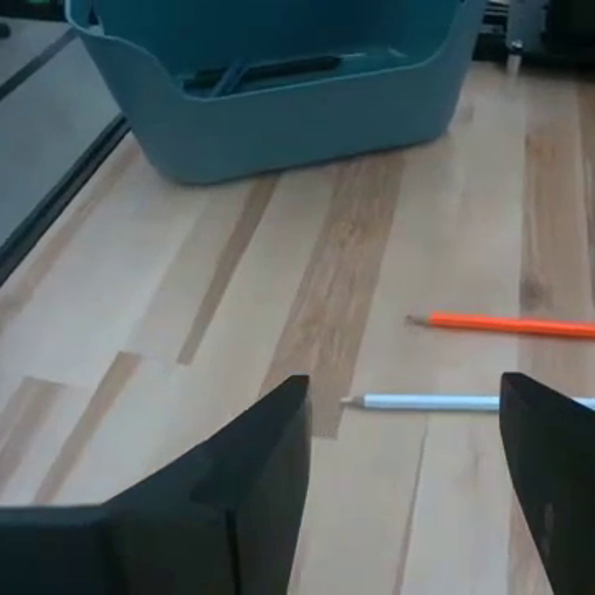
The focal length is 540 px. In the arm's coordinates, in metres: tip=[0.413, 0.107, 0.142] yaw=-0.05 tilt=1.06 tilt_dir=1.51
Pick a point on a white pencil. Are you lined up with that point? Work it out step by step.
White pencil: pixel (374, 402)
Going straight down, the gripper lands at: (373, 580)
Offset right in the image ~ 0.002 m
Offset up in the image ~ 0.085 m
Image right, in the arm's axes = (cos(yaw), sin(yaw)) = (cos(-0.05), sin(-0.05)) = (0.999, -0.050)
Image up, in the arm's axes = (-sin(yaw), cos(yaw)) = (0.050, 0.999)
Move = offset right * image right + offset up * image up = 0.002 * (0.999, -0.050) + 0.085 * (0.050, 0.999) = (0.006, 0.085) m
Goal = tip + move = (0.413, 0.107) + (0.006, 0.085) = (0.419, 0.192) m
Distance to move = sqrt(0.006**2 + 0.085**2) = 0.085 m
Lined up (within 0.02 m)? 0.085 >= 0.02, so no
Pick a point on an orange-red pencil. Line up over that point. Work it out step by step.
Orange-red pencil: pixel (443, 319)
Going straight down, the gripper lands at: (373, 580)
Offset right in the image ~ 0.043 m
Offset up in the image ~ 0.137 m
Image right, in the arm's axes = (cos(yaw), sin(yaw)) = (cos(-0.05), sin(-0.05)) = (0.999, -0.050)
Image up, in the arm's axes = (-sin(yaw), cos(yaw)) = (0.050, 0.999)
Move = offset right * image right + offset up * image up = 0.043 * (0.999, -0.050) + 0.137 * (0.050, 0.999) = (0.050, 0.135) m
Goal = tip + move = (0.413, 0.107) + (0.050, 0.135) = (0.463, 0.242) m
Distance to move = sqrt(0.050**2 + 0.135**2) = 0.144 m
Lined up before the move (within 0.02 m)? 0.144 >= 0.02, so no
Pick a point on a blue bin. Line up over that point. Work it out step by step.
Blue bin: pixel (299, 99)
Going straight down, the gripper lands at: (373, 580)
Offset right in the image ~ -0.046 m
Offset up in the image ~ 0.270 m
Image right, in the arm's axes = (cos(yaw), sin(yaw)) = (cos(-0.05), sin(-0.05)) = (0.999, -0.050)
Image up, in the arm's axes = (-sin(yaw), cos(yaw)) = (0.050, 0.999)
Move = offset right * image right + offset up * image up = -0.046 * (0.999, -0.050) + 0.270 * (0.050, 0.999) = (-0.032, 0.272) m
Goal = tip + move = (0.413, 0.107) + (-0.032, 0.272) = (0.381, 0.379) m
Distance to move = sqrt((-0.032)**2 + 0.272**2) = 0.274 m
Lined up before the move (within 0.02 m)? 0.274 >= 0.02, so no
